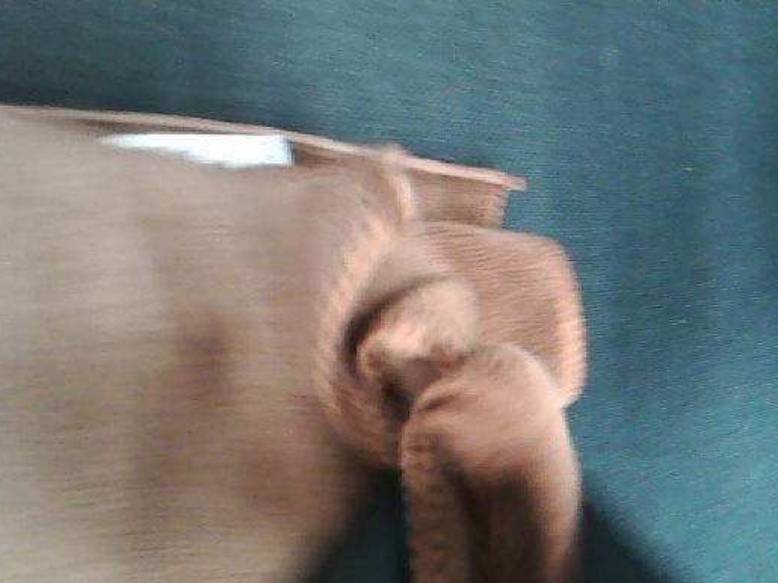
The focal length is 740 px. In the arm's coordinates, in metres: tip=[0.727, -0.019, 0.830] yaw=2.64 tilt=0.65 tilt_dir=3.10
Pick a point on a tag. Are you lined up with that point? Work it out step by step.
Tag: pixel (228, 150)
Where the gripper would land if it went straight down: (267, 421)
Offset right in the picture ≈ -0.012 m
Offset up in the picture ≈ 0.068 m
Picture right, in the arm's axes = (cos(yaw), sin(yaw)) = (cos(2.64), sin(2.64)) = (-0.877, 0.481)
Picture up, in the arm's axes = (-sin(yaw), cos(yaw)) = (-0.481, -0.877)
Move = offset right × picture right + offset up × picture up = -0.012 × (-0.877, 0.481) + 0.068 × (-0.481, -0.877) = (-0.022, -0.065) m
New position = tip + move = (0.727, -0.019) + (-0.022, -0.065) = (0.705, -0.084) m
Length of the move = √((-0.022)² + (-0.065)²) = 0.069 m
Lined up (within 0.02 m)? 0.069 ≥ 0.02, so no
